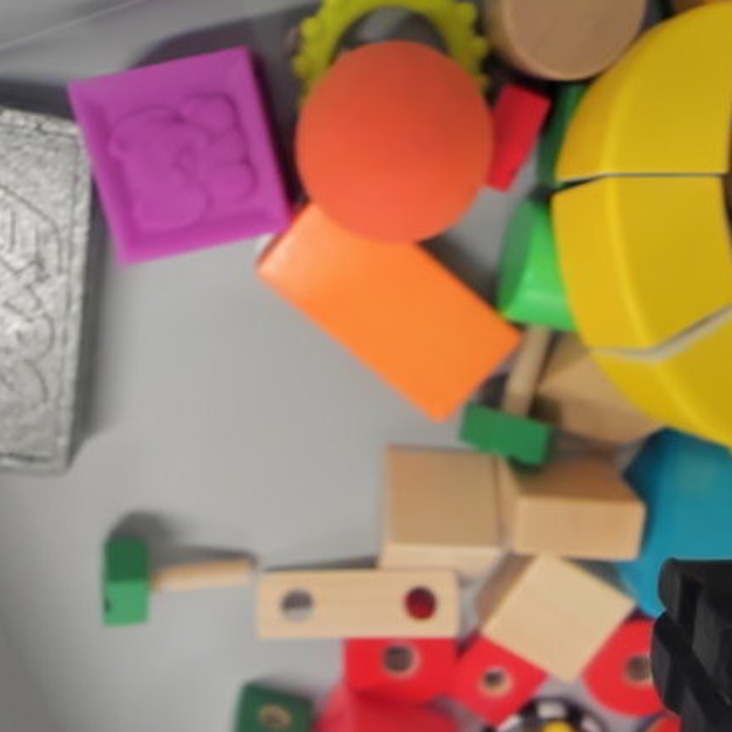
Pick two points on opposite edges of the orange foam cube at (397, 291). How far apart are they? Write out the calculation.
True span: about 4.4 cm
Edges: (350, 349), (428, 254)
Apparent span = sqrt((428 - 350)^2 + (349 - 254)^2) = 123 px
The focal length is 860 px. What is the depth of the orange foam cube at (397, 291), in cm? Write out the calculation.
Depth = focal length * true span / apparent span = 860 * 4.4 / 123 = 30.8 cm
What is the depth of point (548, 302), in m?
0.292
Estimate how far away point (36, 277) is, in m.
0.293
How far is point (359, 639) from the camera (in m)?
0.353
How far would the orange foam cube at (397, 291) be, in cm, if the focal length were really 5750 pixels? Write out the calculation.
Depth = focal length * true span / apparent span = 5750 * 4.4 / 123 = 205.7 cm
